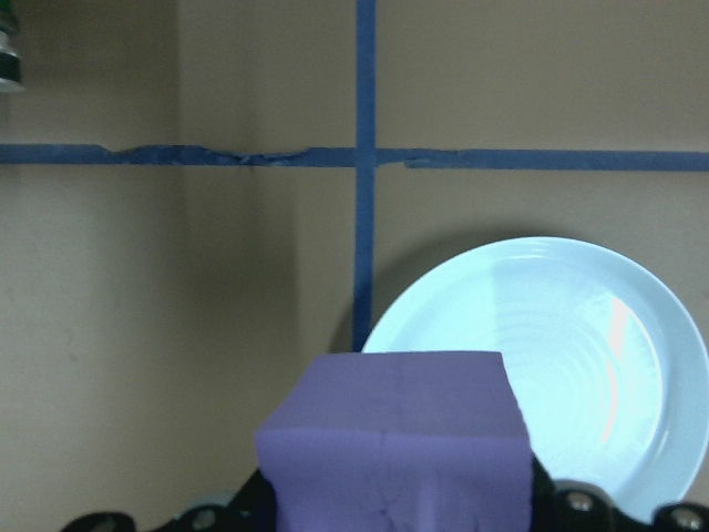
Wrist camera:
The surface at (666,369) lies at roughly 26.9 centimetres from the camera.
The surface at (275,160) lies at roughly 26.0 centimetres from the camera.
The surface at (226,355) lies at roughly 27.5 centimetres from the camera.
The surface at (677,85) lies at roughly 25.5 centimetres from the camera.
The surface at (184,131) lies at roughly 25.9 centimetres from the camera.
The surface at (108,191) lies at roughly 26.3 centimetres from the camera.
